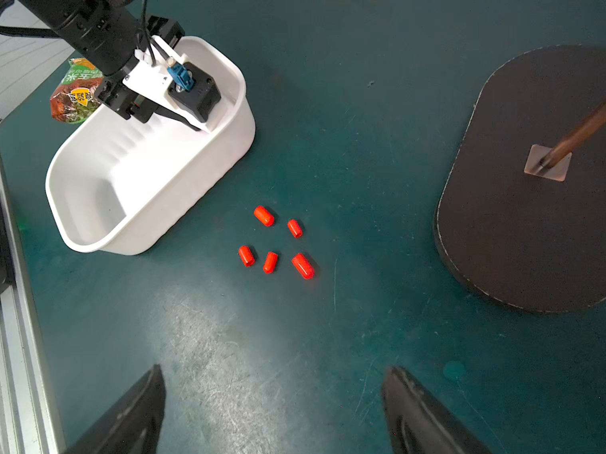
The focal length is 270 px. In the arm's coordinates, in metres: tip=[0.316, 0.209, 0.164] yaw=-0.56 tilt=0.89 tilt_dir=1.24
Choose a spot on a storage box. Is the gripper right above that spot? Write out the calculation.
Storage box: at (185, 194)
Spot straight below the gripper: (317, 367)
Gap right in the image ≈ -0.136 m
Gap up in the image ≈ 0.164 m
Image right, in the arm's axes = (cos(yaw), sin(yaw)) = (cos(-0.56), sin(-0.56)) = (0.847, -0.531)
Image up, in the arm's axes = (-sin(yaw), cos(yaw)) = (0.531, 0.847)
Move = gap right · image right + gap up · image up = -0.136 · (0.847, -0.531) + 0.164 · (0.531, 0.847) = (-0.028, 0.211) m
New position = tip + move = (0.316, 0.209) + (-0.028, 0.211) = (0.288, 0.420) m
Length of the move = √((-0.028)² + 0.211²) = 0.213 m
Lined up (within 0.02 m)? 0.213 ≥ 0.02, so no
